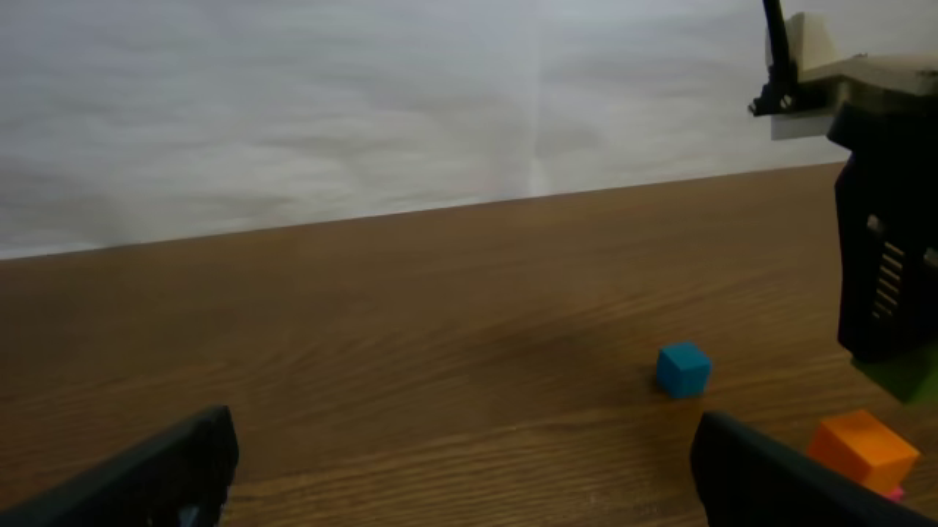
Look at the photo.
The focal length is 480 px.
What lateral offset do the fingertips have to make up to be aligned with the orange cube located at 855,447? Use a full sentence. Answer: In the left-right direction, the orange cube located at 855,447 is displaced from the claw by 17.8 centimeters right.
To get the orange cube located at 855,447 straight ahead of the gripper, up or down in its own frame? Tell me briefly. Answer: Move the gripper down.
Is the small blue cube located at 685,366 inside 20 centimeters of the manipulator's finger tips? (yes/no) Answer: no
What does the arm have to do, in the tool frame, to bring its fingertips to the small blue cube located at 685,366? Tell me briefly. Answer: Move 14.6 centimeters right, 13.8 centimeters down and 20.4 centimeters forward.
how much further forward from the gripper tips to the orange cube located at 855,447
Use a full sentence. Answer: Only counting the approach direction, the orange cube located at 855,447 is forward of the fingertip plane by 9.9 centimeters.
